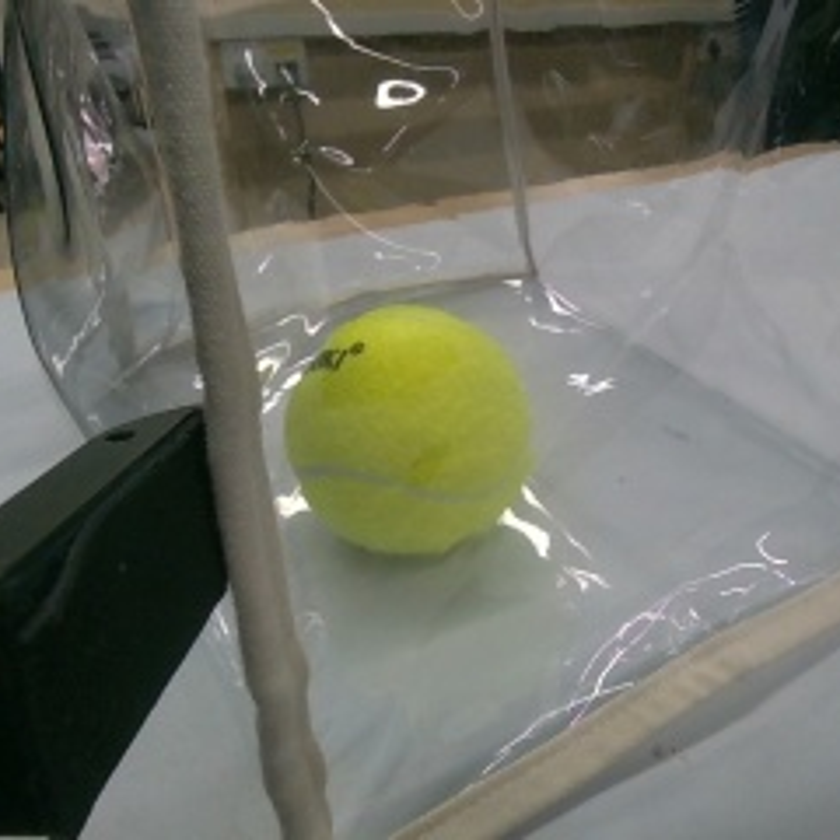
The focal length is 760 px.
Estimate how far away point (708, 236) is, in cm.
47.6
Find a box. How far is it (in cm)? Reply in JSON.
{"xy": [218, 351], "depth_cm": 7.7}
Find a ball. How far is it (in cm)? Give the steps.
Pixel: (411, 428)
Endpoints: (302, 483), (518, 375)
Span in the image = sqrt((518 - 302)^2 + (483 - 375)^2) = 241 px
True span: about 6.5 cm
Depth = focal length * true span / span in the image = 760 * 6.5 / 241 = 20.5 cm
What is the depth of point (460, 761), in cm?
16.8
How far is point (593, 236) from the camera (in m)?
0.47
